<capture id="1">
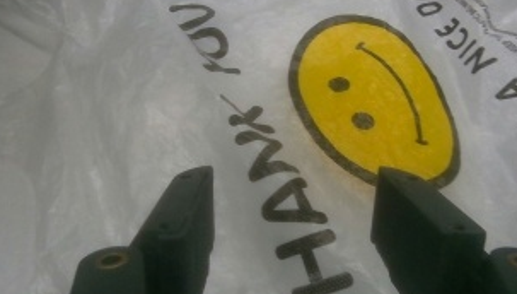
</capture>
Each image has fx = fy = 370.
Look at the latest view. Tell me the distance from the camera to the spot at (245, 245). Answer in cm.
The distance between the lens and the spot at (245, 245) is 17.6 cm.
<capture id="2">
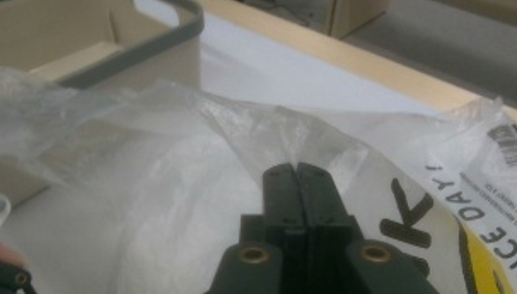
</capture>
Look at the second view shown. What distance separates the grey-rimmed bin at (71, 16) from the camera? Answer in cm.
The z-distance from the camera to the grey-rimmed bin at (71, 16) is 42.9 cm.
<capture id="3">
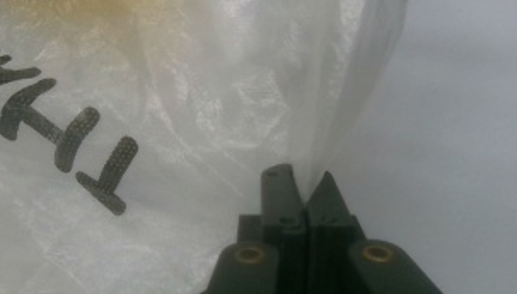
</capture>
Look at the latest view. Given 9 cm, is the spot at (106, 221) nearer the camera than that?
No
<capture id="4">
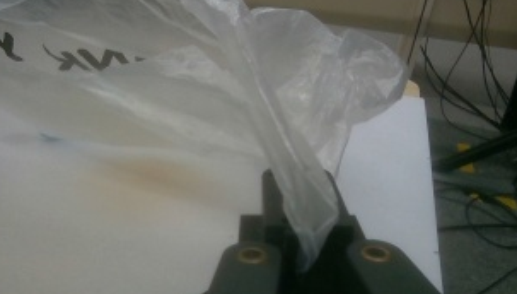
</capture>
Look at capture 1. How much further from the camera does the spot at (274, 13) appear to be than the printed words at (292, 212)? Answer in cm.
How much farther the spot at (274, 13) is than the printed words at (292, 212) from the camera: 8.9 cm.
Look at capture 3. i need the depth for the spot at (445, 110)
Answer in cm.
By my estimate, the spot at (445, 110) is 14.1 cm from the camera.
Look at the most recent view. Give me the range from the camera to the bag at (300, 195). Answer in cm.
The bag at (300, 195) sits 8.8 cm from the camera.
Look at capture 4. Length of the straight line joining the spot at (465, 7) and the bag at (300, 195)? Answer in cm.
The spot at (465, 7) and the bag at (300, 195) are 168.9 cm apart.
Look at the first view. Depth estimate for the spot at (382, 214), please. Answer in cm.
The estimated depth of the spot at (382, 214) from the camera is 9.6 cm.
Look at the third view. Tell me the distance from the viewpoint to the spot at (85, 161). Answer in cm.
From the lens, the spot at (85, 161) is about 12.7 cm away.
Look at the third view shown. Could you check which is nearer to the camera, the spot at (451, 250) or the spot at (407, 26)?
Of the spot at (451, 250) and the spot at (407, 26), the one in front from the camera's view is the spot at (451, 250).
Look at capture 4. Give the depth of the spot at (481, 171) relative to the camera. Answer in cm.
From the lens, the spot at (481, 171) is about 137.3 cm away.
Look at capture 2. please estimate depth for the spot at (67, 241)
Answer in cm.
Seen from the camera, the spot at (67, 241) lies at a depth of 26.4 cm.
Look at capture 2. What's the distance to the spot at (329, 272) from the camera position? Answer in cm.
The estimated depth of the spot at (329, 272) from the camera is 7.8 cm.
